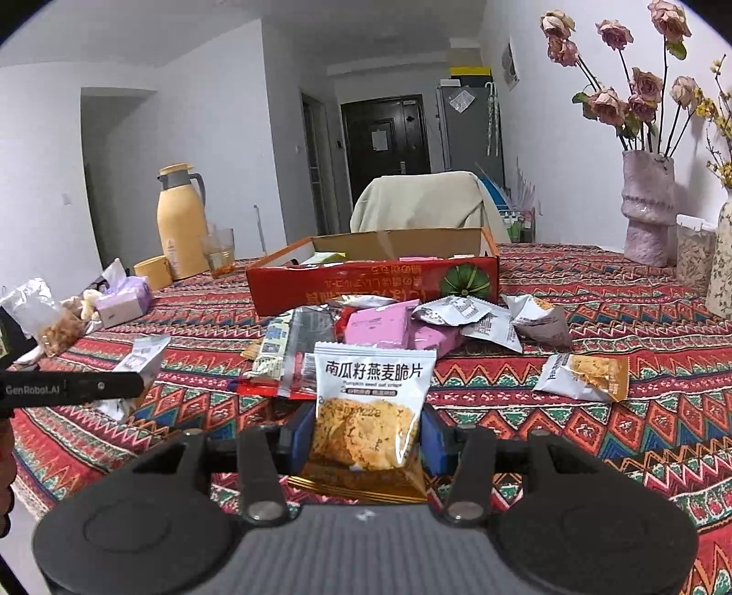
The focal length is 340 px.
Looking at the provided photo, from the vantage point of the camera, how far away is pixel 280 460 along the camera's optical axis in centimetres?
9.1

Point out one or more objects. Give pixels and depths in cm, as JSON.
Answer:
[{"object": "covered chair", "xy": [426, 202], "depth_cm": 120.1}, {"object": "open red cardboard box", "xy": [366, 284], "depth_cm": 39.0}, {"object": "oat crisp packet", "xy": [371, 403], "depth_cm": 13.9}]

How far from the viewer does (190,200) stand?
732 mm

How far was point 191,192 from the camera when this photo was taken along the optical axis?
73.9cm

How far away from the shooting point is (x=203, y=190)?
2.693 feet

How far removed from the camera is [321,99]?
3469 mm

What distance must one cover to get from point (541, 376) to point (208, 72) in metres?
3.492

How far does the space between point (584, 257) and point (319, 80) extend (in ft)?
13.806

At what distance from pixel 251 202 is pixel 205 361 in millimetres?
2775

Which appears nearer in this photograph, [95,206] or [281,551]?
[281,551]

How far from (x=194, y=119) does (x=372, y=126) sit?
8.237ft

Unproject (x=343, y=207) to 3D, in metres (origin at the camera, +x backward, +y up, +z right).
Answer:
(-4.376, 1.658, -0.329)

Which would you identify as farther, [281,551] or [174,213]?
[174,213]

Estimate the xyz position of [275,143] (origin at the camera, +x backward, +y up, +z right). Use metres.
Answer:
(-2.525, 1.598, -0.792)

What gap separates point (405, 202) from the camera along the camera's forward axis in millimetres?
1225

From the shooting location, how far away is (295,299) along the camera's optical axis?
16.73 inches

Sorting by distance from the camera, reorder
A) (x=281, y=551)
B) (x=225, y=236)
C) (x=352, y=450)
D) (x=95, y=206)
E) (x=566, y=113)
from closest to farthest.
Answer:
(x=281, y=551), (x=352, y=450), (x=225, y=236), (x=566, y=113), (x=95, y=206)

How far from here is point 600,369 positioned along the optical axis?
220 millimetres
